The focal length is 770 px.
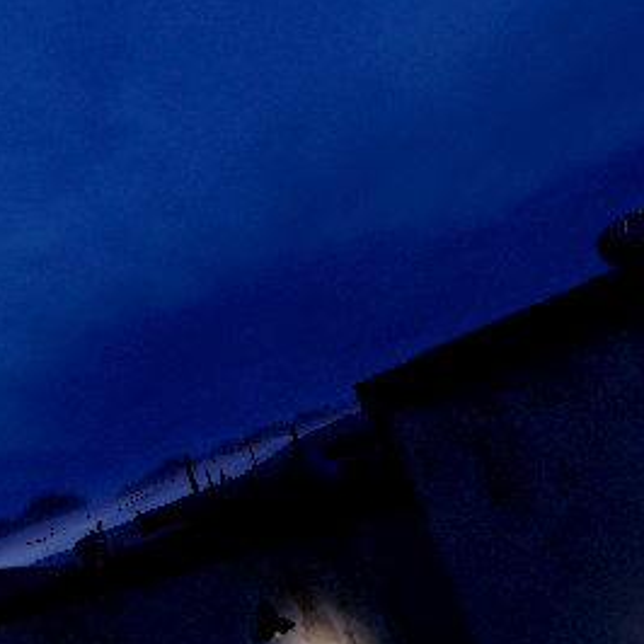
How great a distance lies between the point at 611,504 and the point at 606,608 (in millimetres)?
586

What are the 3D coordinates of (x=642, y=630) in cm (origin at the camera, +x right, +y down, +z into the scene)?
(167, 161, 439)

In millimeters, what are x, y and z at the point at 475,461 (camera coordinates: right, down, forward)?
(907, 825, 4856)

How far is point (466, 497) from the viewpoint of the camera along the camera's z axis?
16.2 feet

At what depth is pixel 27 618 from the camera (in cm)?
1156

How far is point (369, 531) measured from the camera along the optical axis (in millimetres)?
7451

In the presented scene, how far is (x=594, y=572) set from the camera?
4.50 m

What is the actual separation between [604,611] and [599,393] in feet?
3.94

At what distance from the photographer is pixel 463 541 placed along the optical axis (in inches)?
196

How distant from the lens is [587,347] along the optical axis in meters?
4.35

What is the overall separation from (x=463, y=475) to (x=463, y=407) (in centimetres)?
42

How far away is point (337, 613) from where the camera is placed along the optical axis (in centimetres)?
781

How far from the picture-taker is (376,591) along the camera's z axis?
24.6 ft

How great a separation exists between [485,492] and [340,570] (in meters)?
3.29

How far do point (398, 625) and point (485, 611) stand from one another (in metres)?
2.65

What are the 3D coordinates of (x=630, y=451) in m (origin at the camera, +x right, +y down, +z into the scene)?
(1.60, 0.66, 4.29)

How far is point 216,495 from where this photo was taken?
43.4 ft
